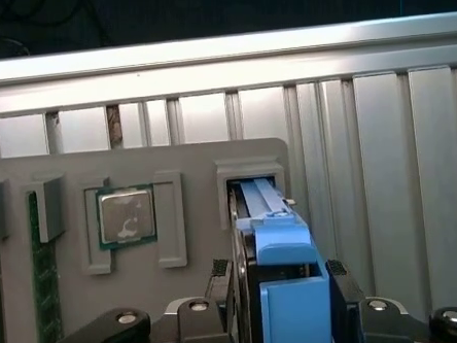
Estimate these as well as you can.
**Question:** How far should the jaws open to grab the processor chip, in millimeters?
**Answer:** 33

